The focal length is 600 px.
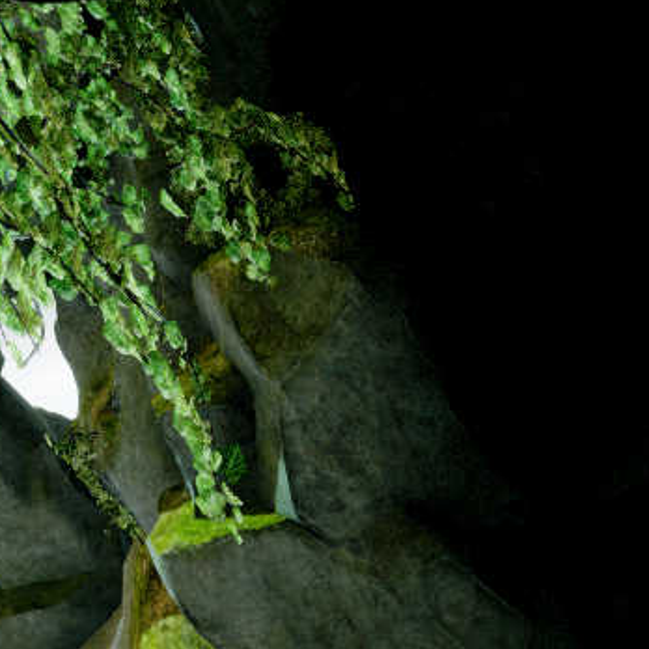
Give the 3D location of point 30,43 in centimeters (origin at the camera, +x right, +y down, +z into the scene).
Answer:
(-170, -159, 366)

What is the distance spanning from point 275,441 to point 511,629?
247 cm

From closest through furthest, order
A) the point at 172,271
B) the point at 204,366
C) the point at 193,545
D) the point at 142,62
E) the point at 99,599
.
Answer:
the point at 142,62
the point at 193,545
the point at 204,366
the point at 172,271
the point at 99,599

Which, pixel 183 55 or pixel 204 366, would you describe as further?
pixel 204 366

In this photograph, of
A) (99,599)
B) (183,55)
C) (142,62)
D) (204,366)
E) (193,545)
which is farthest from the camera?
(99,599)

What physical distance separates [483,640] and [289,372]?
269cm

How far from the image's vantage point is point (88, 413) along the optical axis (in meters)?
9.89

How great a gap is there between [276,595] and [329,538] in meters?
0.75

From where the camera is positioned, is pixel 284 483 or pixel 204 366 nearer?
pixel 284 483

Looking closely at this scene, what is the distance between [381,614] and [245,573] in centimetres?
122

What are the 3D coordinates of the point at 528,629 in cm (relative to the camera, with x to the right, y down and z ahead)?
(168, 252, 464)

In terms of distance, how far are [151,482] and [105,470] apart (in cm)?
118

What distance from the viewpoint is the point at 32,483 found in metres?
14.2

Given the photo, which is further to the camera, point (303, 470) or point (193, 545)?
point (193, 545)

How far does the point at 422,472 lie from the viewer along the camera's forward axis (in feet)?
15.7

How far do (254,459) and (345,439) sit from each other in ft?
3.66

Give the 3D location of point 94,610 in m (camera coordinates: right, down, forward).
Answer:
(-5.36, 6.73, 13.12)

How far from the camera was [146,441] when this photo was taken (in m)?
7.93

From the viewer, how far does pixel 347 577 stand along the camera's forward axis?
4751 mm

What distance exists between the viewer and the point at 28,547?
1364cm

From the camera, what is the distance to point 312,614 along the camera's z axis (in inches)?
192

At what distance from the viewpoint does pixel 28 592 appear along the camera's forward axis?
13.2 m

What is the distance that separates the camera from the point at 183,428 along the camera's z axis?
3.00 metres
